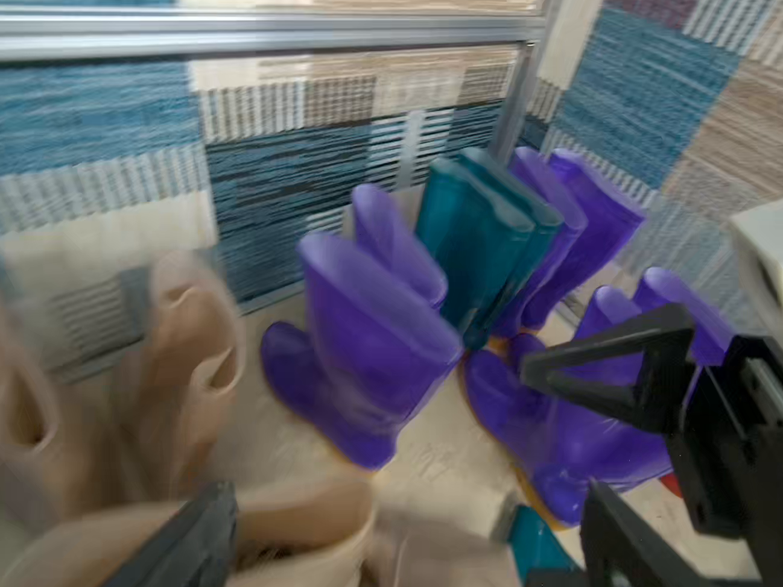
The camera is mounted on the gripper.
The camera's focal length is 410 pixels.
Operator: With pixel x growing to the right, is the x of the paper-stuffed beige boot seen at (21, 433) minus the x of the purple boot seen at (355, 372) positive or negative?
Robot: Negative
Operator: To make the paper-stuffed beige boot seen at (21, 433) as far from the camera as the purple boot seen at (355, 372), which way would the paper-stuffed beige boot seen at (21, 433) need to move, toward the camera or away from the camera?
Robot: Away from the camera
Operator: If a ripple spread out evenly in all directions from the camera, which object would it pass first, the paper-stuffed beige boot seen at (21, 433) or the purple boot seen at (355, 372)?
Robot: The paper-stuffed beige boot
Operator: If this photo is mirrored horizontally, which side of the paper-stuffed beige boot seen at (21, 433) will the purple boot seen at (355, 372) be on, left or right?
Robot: Left
